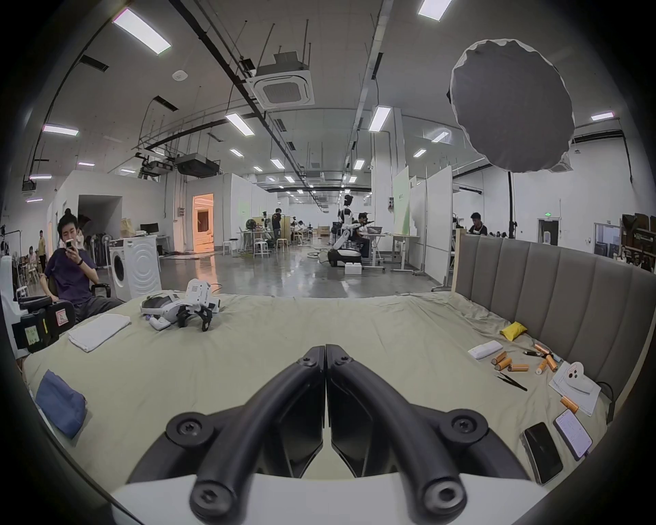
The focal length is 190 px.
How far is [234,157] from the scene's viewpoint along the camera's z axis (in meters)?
6.072

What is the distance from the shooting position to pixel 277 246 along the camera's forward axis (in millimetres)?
6496

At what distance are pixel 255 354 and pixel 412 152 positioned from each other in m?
7.463

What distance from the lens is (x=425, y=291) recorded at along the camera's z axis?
96.15 inches

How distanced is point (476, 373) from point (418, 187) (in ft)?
12.392

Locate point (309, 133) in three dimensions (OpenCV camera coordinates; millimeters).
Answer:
(-670, -4499, 5741)

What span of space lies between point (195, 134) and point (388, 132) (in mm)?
6455

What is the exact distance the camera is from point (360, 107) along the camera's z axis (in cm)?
388.3

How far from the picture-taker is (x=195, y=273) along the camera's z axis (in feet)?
11.406

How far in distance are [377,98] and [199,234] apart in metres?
7.401

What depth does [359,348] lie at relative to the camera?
56.4 centimetres

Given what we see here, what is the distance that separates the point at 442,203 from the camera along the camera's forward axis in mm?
2455

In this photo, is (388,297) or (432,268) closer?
(388,297)

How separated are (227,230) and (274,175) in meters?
2.809

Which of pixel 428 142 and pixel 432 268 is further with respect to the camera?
pixel 428 142

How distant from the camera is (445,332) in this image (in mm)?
603

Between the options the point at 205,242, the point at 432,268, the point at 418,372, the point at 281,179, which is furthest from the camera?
the point at 281,179

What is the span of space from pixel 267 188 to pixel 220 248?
304.3 cm

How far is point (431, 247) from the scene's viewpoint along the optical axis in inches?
116.96

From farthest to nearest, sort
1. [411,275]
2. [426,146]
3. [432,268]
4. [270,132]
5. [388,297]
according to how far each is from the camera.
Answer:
[426,146]
[270,132]
[411,275]
[432,268]
[388,297]

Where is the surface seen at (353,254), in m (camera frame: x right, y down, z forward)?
(0.512, -0.175, 3.883)

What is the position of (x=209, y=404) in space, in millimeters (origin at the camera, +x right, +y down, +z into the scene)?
(-266, 314, 303)

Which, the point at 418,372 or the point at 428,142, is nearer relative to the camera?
the point at 418,372
